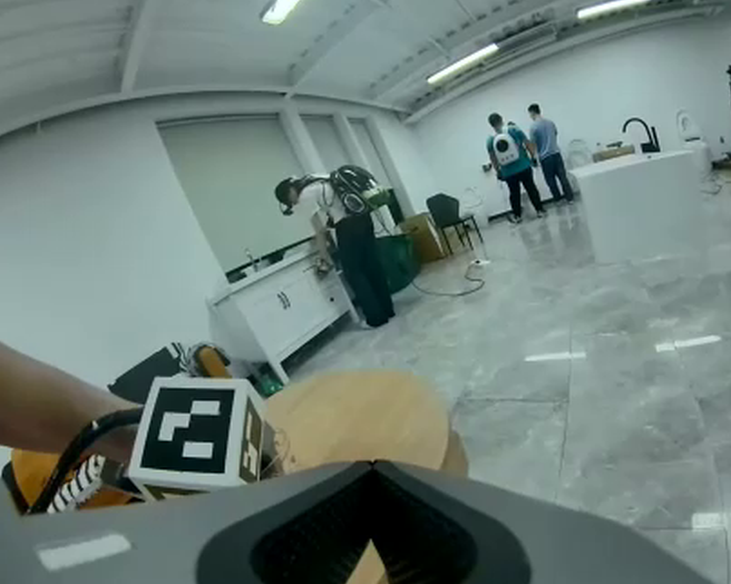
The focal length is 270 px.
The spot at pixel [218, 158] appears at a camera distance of 240 centimetres.
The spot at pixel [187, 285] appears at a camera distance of 190 centimetres.
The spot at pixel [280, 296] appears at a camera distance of 195 centimetres.
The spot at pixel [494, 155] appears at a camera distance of 347 centimetres.
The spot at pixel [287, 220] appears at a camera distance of 287 centimetres.
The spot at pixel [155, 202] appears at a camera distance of 181 centimetres.
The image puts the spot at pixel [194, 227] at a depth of 202 centimetres.
